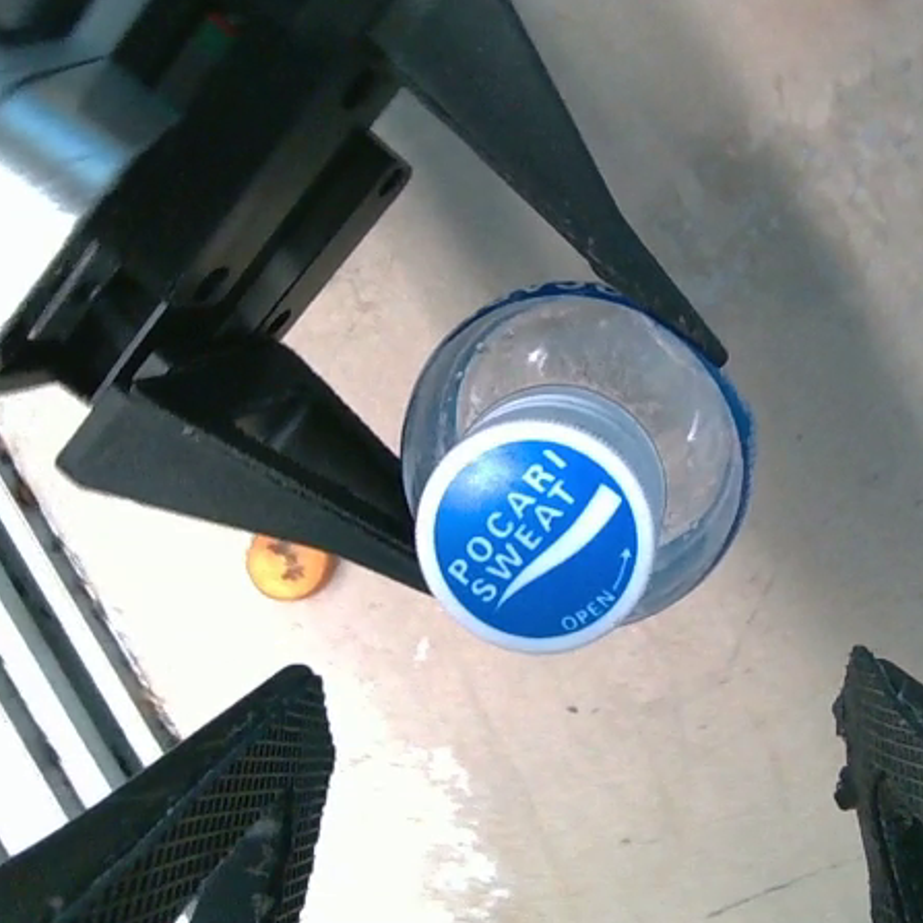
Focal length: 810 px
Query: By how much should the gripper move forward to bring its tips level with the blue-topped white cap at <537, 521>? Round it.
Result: 0.01 meters
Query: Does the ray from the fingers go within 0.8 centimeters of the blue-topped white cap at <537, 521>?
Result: no
